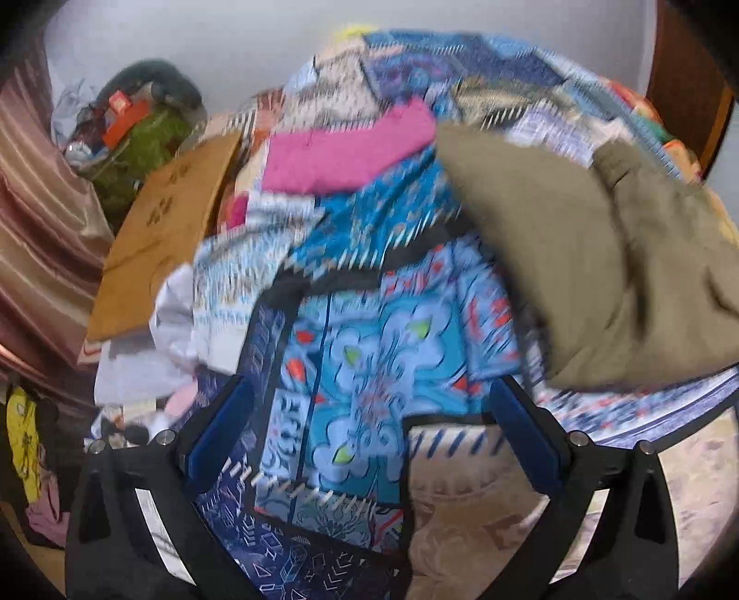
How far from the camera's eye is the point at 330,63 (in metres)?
0.476

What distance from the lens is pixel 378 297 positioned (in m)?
0.224

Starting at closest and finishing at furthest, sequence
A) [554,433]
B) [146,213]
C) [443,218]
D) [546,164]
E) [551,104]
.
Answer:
1. [554,433]
2. [546,164]
3. [443,218]
4. [551,104]
5. [146,213]

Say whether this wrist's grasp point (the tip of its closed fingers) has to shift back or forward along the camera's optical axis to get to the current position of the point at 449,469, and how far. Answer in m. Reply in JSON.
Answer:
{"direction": "back", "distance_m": 0.026}

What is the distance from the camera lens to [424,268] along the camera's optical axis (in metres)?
0.191

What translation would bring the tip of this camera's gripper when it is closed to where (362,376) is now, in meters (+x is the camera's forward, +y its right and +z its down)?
(0.067, -0.006, 0.022)

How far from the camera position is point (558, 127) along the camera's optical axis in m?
0.214

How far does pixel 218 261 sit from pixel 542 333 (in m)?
0.285

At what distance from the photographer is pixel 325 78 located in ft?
1.534

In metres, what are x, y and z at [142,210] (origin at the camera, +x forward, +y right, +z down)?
(0.471, -0.523, -0.199)

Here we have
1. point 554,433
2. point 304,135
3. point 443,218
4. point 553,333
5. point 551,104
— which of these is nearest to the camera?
point 554,433

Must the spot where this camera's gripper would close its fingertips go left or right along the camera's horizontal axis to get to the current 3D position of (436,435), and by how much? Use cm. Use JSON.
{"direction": "right", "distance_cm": 3.1}

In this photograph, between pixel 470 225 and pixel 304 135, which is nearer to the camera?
pixel 470 225

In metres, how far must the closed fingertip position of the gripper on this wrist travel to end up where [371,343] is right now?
0.079

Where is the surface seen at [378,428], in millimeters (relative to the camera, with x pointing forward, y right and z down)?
(150, 4, 75)

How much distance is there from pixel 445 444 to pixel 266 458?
0.129 meters

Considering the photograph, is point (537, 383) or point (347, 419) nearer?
point (537, 383)

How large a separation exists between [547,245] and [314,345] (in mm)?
177

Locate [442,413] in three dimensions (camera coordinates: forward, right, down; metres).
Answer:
(0.124, 0.034, 0.055)

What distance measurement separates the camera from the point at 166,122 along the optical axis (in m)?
0.910

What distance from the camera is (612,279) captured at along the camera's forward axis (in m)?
0.102

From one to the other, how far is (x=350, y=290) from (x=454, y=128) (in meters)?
0.156

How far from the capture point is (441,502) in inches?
3.88

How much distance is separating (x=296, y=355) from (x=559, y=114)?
0.398m

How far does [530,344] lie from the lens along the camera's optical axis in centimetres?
12.0

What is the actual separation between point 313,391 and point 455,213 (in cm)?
16.6

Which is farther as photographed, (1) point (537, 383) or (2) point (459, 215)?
(2) point (459, 215)
